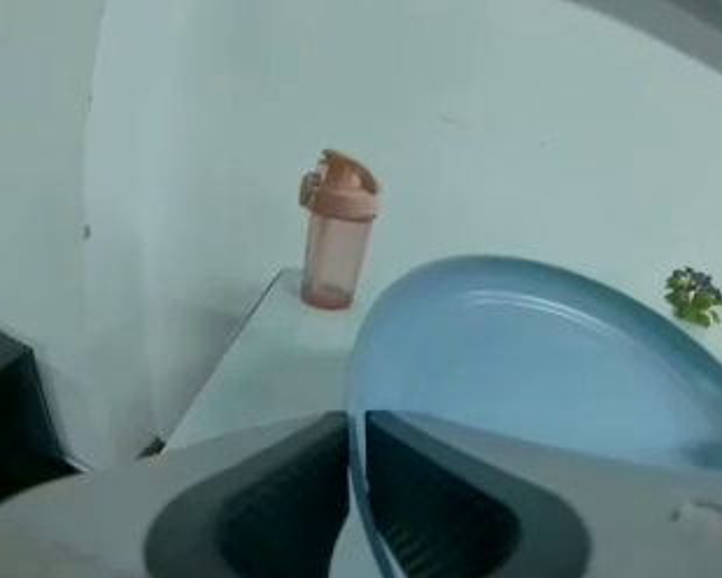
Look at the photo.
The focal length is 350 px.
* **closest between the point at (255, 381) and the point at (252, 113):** the point at (255, 381)
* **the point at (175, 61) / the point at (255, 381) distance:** 63 cm
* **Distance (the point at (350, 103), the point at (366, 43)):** 11 cm
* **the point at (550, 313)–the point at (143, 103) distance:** 69 cm
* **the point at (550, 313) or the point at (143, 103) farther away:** the point at (143, 103)
